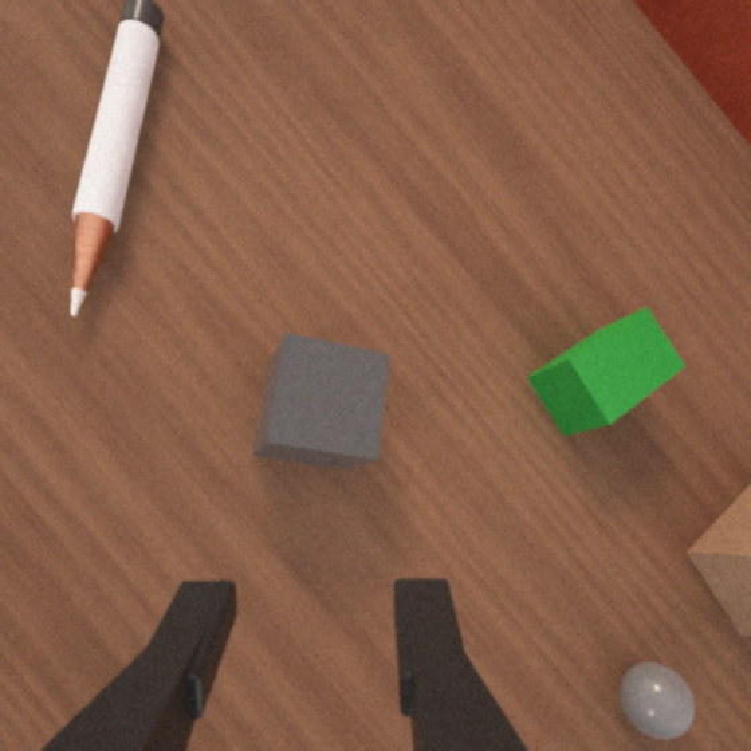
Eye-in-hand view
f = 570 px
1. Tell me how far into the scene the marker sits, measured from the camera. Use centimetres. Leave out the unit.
22.0
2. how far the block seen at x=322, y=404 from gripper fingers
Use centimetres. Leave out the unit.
9.3
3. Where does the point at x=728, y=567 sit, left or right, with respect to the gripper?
right
